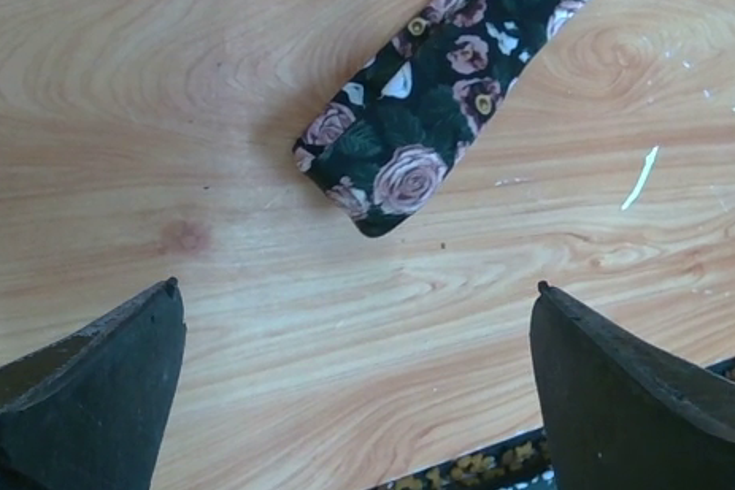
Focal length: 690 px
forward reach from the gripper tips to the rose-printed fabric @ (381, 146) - 81 mm
